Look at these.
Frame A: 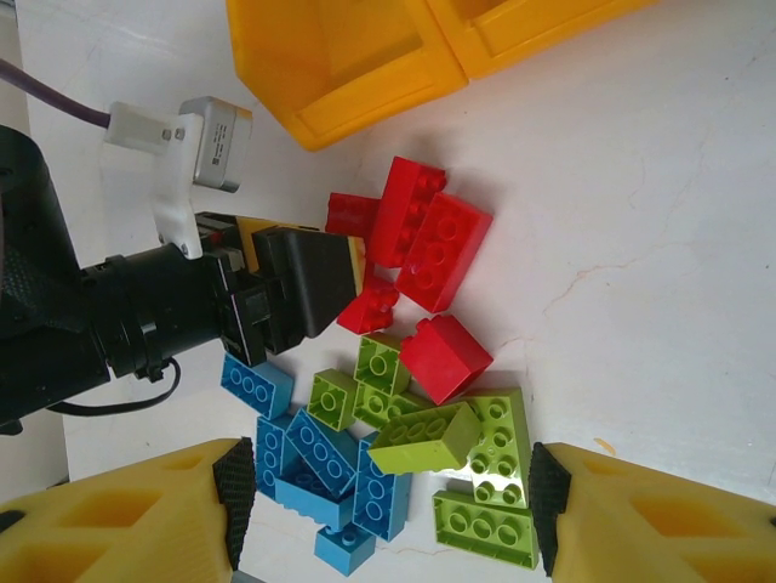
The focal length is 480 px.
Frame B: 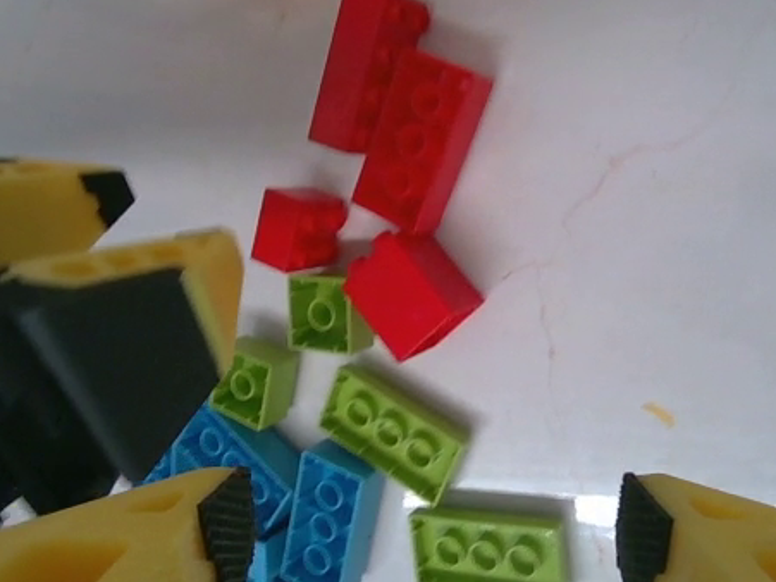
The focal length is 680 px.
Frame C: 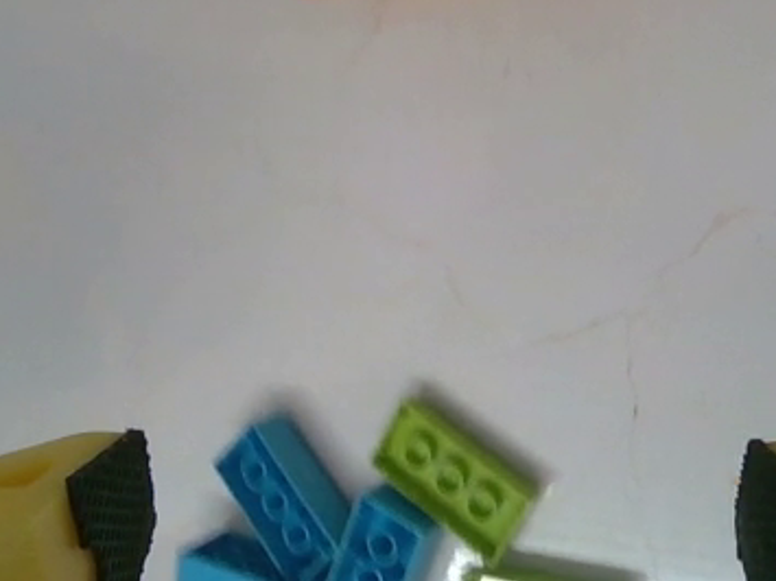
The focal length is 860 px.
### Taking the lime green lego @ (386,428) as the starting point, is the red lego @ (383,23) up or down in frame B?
Up

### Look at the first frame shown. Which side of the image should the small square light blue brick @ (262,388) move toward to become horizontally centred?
Right

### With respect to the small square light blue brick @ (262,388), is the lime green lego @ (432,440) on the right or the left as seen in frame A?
Right

